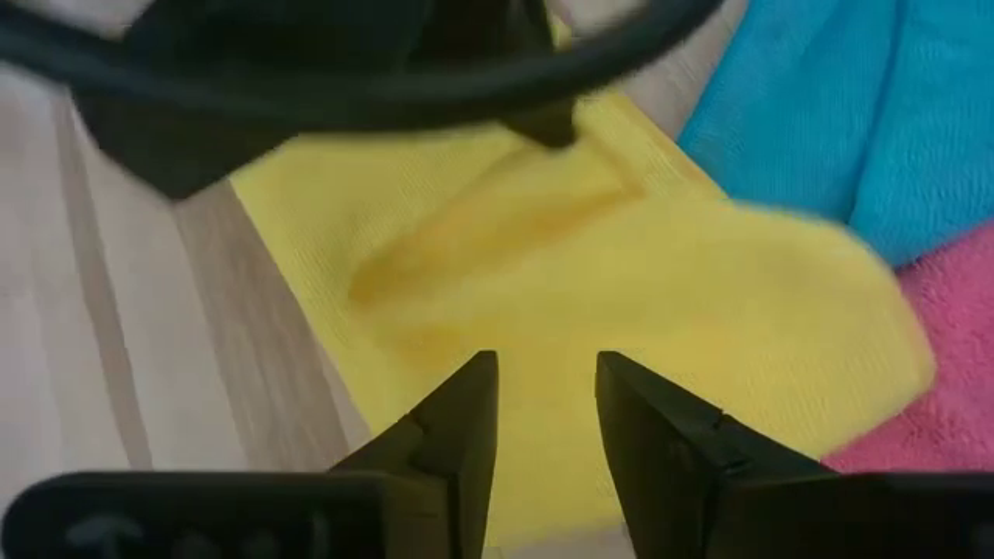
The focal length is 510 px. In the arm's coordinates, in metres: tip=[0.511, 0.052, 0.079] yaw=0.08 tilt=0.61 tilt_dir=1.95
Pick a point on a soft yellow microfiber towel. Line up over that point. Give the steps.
Soft yellow microfiber towel: pixel (460, 241)
Going straight down, the gripper lands at: (570, 378)
Offset right in the image ≈ -0.044 m
Offset up in the image ≈ 0.057 m
Image right, in the arm's axes = (cos(yaw), sin(yaw)) = (cos(0.08), sin(0.08)) = (0.997, 0.080)
Image up, in the arm's axes = (-sin(yaw), cos(yaw)) = (-0.080, 0.997)
Move = offset right * image right + offset up * image up = -0.044 * (0.997, 0.080) + 0.057 * (-0.080, 0.997) = (-0.048, 0.053) m
Target = tip + move = (0.511, 0.052) + (-0.048, 0.053) = (0.463, 0.105) m
Length of the move = sqrt((-0.048)^2 + 0.053^2) = 0.072 m
Lined up to begin with (within 0.02 m)? 0.072 >= 0.02, so no
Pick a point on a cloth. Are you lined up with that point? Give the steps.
Cloth: pixel (841, 129)
Going straight down, the gripper lands at: (570, 378)
Offset right in the image ≈ 0.103 m
Offset up in the image ≈ 0.090 m
Image right, in the arm's axes = (cos(yaw), sin(yaw)) = (cos(0.08), sin(0.08)) = (0.997, 0.080)
Image up, in the arm's axes = (-sin(yaw), cos(yaw)) = (-0.080, 0.997)
Move = offset right * image right + offset up * image up = 0.103 * (0.997, 0.080) + 0.090 * (-0.080, 0.997) = (0.095, 0.098) m
Target = tip + move = (0.511, 0.052) + (0.095, 0.098) = (0.606, 0.150) m
Length of the move = sqrt(0.095^2 + 0.098^2) = 0.136 m
Lined up (within 0.02 m)? 0.136 >= 0.02, so no
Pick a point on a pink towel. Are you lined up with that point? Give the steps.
Pink towel: pixel (937, 437)
Going straight down, the gripper lands at: (570, 378)
Offset right in the image ≈ 0.113 m
Offset up in the image ≈ -0.018 m
Image right, in the arm's axes = (cos(yaw), sin(yaw)) = (cos(0.08), sin(0.08)) = (0.997, 0.080)
Image up, in the arm's axes = (-sin(yaw), cos(yaw)) = (-0.080, 0.997)
Move = offset right * image right + offset up * image up = 0.113 * (0.997, 0.080) + (-0.018) * (-0.080, 0.997) = (0.114, -0.009) m
Target = tip + move = (0.511, 0.052) + (0.114, -0.009) = (0.625, 0.043) m
Length of the move = sqrt(0.114^2 + (-0.009)^2) = 0.114 m
Lined up (within 0.02 m)? 0.114 >= 0.02, so no
